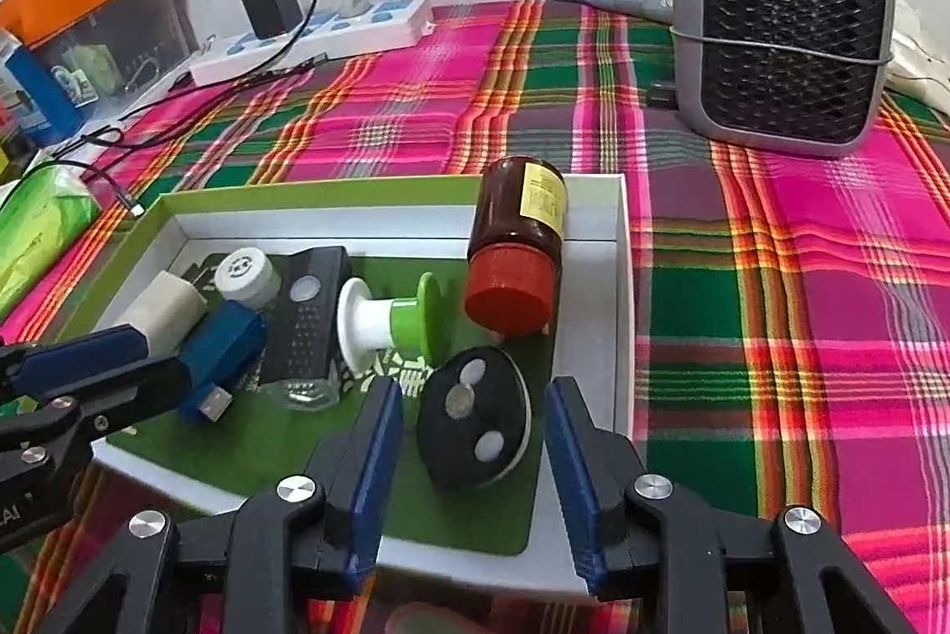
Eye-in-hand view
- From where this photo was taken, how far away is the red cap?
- Approximately 6 in
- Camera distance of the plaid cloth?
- Approximately 6 in
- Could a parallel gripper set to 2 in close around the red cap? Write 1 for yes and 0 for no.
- 1
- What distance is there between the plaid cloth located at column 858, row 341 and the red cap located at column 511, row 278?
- Approximately 6 in
